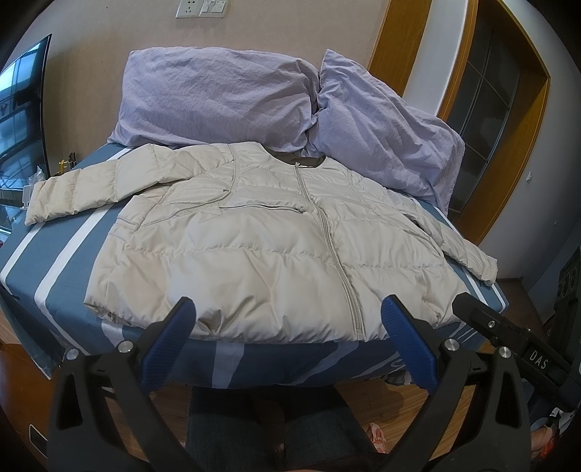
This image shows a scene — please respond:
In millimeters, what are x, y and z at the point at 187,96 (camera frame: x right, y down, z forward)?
(-271, -375, 464)

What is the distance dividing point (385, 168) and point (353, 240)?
435mm

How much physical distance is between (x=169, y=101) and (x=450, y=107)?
3.373ft

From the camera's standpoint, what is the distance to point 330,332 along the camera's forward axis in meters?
0.20

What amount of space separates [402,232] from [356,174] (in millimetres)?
309

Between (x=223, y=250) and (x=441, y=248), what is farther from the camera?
(x=441, y=248)

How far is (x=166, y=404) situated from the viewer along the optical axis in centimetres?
53.8

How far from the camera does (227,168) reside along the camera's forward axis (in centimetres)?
44.6

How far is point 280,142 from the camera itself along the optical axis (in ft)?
1.98

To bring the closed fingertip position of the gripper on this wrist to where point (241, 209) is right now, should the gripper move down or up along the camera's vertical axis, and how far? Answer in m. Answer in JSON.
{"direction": "up", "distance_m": 0.071}

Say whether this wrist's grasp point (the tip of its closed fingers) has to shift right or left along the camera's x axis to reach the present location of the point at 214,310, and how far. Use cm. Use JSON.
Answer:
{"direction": "left", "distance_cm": 6.5}

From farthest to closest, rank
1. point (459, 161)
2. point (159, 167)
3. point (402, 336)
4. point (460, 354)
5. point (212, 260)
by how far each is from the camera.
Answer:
point (459, 161) > point (159, 167) > point (212, 260) > point (402, 336) > point (460, 354)

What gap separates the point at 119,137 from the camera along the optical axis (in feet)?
1.51

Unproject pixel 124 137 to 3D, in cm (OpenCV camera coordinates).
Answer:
(-47.7, -28.7, 46.7)

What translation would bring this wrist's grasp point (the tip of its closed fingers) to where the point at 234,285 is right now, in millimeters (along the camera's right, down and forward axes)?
(-50, 10, 68)

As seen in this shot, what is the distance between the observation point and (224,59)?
447 millimetres

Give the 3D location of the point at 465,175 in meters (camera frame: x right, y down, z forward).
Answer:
(1.285, -0.452, 1.210)

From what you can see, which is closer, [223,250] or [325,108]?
[223,250]

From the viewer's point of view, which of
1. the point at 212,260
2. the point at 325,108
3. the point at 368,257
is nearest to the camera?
the point at 212,260

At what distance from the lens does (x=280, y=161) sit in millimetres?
548

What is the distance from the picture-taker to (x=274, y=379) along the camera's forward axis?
0.27 metres

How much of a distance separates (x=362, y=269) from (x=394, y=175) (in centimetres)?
50.2

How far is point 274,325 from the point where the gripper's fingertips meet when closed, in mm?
74

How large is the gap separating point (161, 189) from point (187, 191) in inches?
2.01

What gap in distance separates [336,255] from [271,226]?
0.311 feet

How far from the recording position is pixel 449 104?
624 mm
